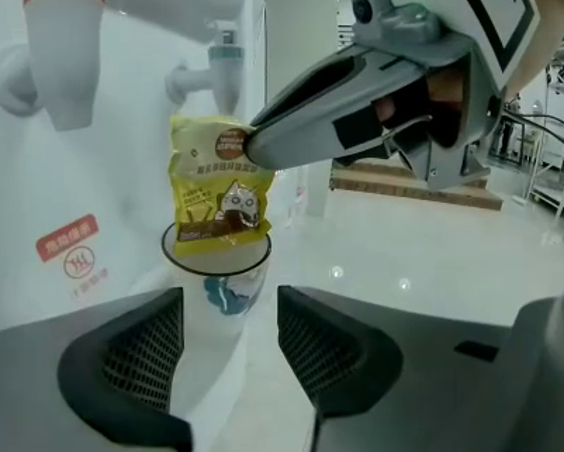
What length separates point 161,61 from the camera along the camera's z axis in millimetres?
105

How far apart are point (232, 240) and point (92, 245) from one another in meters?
0.099

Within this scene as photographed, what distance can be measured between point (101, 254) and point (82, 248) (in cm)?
1.6

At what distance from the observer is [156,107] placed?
11.7 centimetres

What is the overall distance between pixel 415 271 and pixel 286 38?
1476 mm

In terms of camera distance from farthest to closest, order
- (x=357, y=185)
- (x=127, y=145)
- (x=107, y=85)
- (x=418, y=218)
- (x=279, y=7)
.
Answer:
(x=357, y=185) → (x=418, y=218) → (x=279, y=7) → (x=127, y=145) → (x=107, y=85)

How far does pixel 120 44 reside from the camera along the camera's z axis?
0.233ft

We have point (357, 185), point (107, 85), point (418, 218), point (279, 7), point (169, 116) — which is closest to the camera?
point (107, 85)

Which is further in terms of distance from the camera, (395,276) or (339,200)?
(339,200)

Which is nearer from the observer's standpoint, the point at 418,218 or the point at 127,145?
the point at 127,145

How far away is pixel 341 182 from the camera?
6.451 ft

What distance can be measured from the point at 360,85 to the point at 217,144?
0.092 meters

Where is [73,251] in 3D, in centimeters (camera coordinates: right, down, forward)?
(-11.6, 2.0, 8.7)

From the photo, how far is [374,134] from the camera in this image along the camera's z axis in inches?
4.40

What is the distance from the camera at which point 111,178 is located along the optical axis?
10.1 centimetres

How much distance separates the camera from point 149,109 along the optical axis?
0.112 meters

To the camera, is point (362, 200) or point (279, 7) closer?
point (279, 7)

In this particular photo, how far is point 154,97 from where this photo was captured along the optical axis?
11.2 cm

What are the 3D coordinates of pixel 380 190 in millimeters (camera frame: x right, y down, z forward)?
(916, -299, 1937)

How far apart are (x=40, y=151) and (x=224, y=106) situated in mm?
118

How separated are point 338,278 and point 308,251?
0.212m

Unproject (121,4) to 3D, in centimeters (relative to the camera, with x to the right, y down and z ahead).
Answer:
(-8.5, -12.6, 5.7)

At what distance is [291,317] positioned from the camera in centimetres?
9.6
